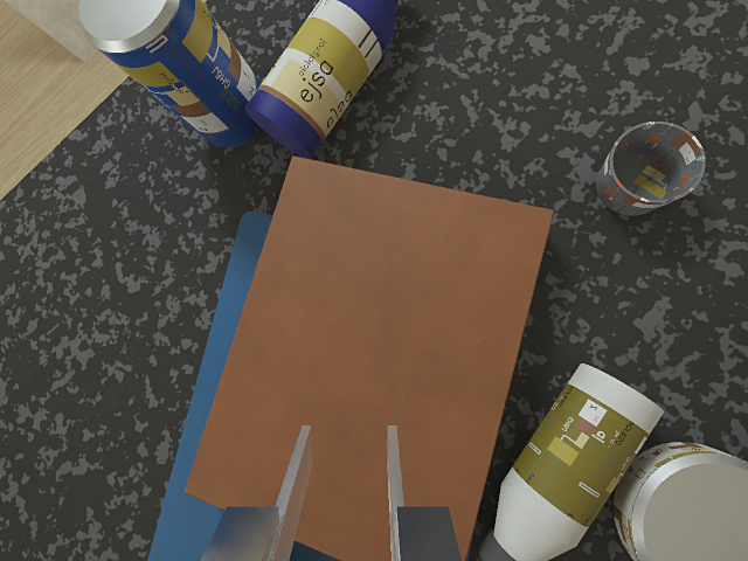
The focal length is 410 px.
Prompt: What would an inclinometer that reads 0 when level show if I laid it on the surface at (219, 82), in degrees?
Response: 90

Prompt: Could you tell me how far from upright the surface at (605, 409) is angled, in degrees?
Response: 72

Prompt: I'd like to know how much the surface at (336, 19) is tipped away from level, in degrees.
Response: 10

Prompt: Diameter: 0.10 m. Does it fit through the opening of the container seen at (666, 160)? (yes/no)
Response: no

